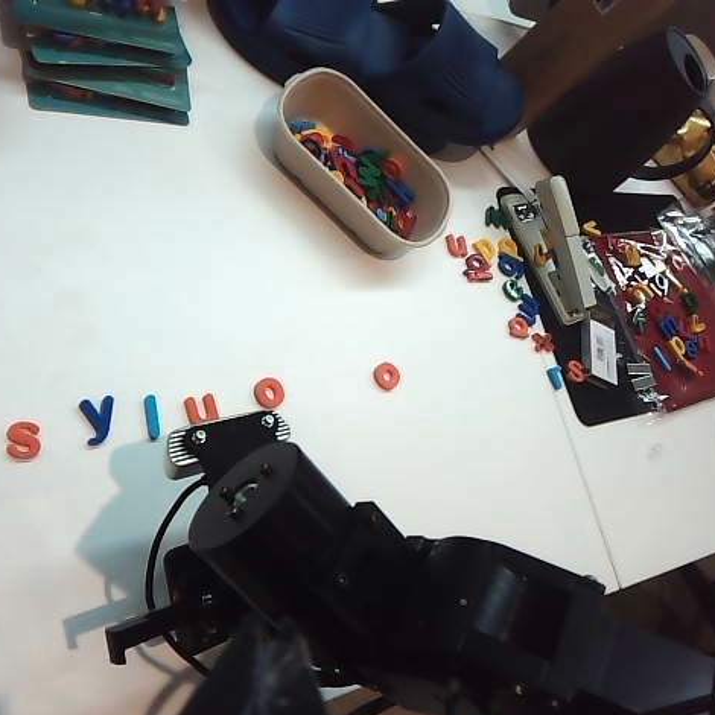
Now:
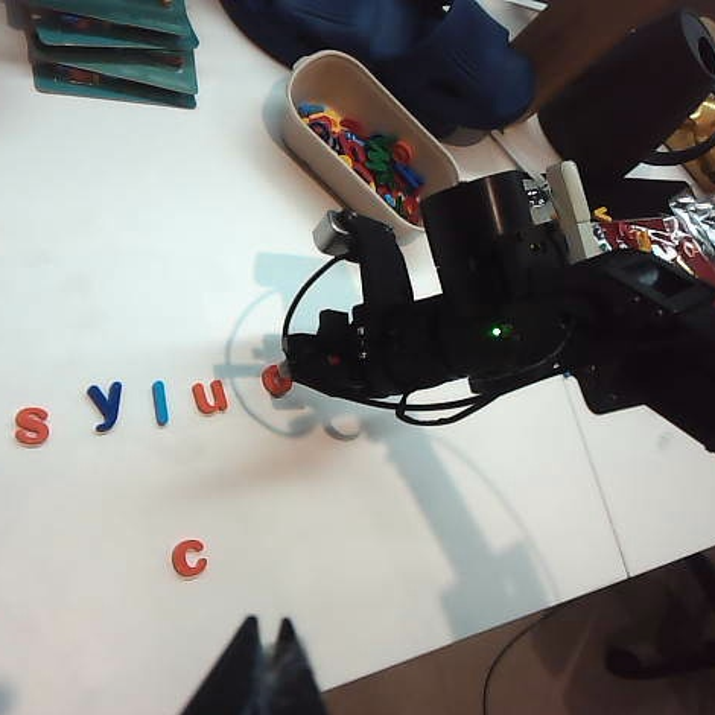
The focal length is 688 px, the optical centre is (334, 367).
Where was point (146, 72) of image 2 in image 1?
[140, 89]
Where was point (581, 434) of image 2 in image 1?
[571, 444]
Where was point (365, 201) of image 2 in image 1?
[356, 214]
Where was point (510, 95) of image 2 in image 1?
[499, 111]
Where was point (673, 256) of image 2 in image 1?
[661, 269]
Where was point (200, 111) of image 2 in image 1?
[193, 128]
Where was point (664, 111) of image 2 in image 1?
[651, 127]
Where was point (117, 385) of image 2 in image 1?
[109, 399]
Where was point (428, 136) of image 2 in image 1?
[418, 151]
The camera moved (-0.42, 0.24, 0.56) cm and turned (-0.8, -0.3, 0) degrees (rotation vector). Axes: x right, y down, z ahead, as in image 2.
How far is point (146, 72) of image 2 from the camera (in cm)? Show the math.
Same point in image 1: (140, 89)
Lens distortion: small
Without the rotation = (140, 89) rotated by (0.8, 0.3, 0) degrees = (143, 78)
Shift in y = 78 - 72 = 6 px, too small to triangulate
Depth ≈ 57.0 cm
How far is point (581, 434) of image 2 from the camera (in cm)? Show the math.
Same point in image 1: (571, 444)
Lens distortion: small
Without the rotation = (571, 444) rotated by (0.8, 0.3, 0) degrees = (575, 434)
Shift in x = 575 - 581 = -6 px, too small to triangulate
Depth ≈ 70.2 cm
